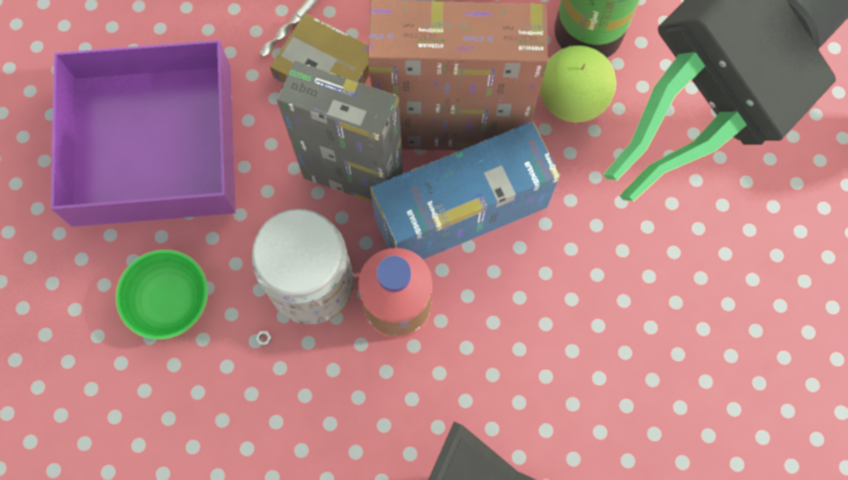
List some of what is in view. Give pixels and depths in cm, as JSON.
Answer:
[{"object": "box", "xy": [458, 67], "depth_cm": 84.0}, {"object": "bin", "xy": [142, 134], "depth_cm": 102.9}]

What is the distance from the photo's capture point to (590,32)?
0.996 metres

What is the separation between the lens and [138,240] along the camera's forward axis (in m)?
1.000

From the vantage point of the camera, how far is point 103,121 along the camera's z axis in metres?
1.033

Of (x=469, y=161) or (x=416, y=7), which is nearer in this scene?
(x=416, y=7)

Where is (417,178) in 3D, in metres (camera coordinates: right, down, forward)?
(-0.006, -0.057, 0.914)

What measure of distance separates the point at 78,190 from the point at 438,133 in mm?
376

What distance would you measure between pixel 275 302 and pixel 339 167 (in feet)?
0.467

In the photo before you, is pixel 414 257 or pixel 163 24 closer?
pixel 414 257

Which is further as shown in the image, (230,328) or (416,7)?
(230,328)

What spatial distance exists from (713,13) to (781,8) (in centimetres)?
5.4

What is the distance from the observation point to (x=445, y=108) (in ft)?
3.030

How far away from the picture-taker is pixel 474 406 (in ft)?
3.132

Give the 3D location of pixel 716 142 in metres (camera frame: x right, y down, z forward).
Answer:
(0.199, -0.066, 0.669)

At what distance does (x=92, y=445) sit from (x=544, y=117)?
56.1 cm

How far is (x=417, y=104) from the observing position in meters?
0.917

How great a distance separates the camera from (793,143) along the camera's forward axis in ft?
3.384

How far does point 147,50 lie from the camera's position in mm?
1001
